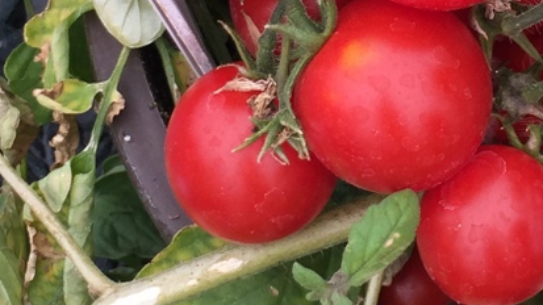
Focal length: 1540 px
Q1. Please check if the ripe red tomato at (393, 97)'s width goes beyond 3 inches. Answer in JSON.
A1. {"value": false}

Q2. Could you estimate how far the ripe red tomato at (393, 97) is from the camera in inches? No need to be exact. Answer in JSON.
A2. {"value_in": 13}

